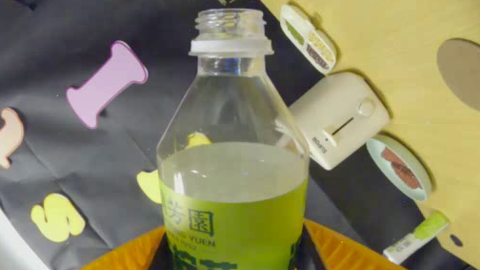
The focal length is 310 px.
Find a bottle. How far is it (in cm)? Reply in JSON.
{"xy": [232, 147], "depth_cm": 10.3}
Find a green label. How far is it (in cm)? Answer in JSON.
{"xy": [232, 239], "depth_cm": 9.9}
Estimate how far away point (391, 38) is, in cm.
42.7
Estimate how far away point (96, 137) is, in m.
0.888
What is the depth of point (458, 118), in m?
0.384
